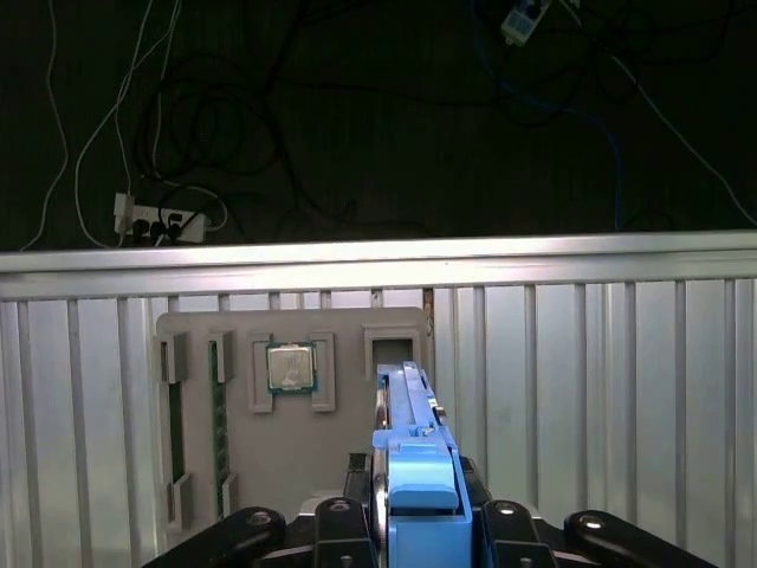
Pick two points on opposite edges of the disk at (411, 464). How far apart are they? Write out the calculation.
Physical size ≈ 2.6 cm
Edge pixels: (373, 464), (461, 464)
Size in the image = 461 − 373 = 88 px
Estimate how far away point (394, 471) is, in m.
0.121
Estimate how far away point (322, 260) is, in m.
0.364
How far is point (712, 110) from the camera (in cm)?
119.0
